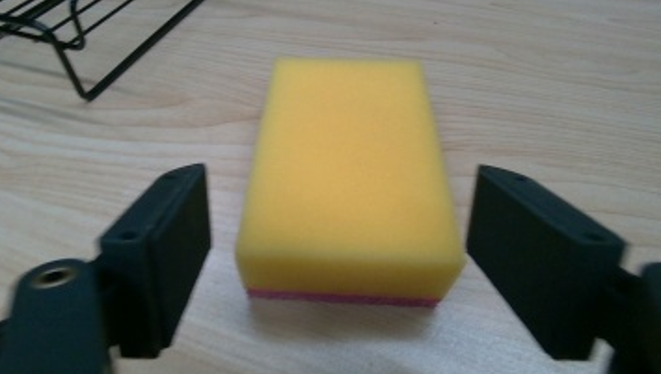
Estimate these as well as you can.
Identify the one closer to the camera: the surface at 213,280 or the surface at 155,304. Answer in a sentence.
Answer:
Comparing the surface at 213,280 with the surface at 155,304, the nearer to the camera is the surface at 155,304.
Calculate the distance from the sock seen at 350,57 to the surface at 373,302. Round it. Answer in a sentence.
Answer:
I can't spot any sock.
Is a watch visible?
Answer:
no
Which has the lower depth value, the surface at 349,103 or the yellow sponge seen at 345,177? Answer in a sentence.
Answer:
Depth-wise, of the surface at 349,103 and the yellow sponge seen at 345,177, the nearer is the yellow sponge seen at 345,177.
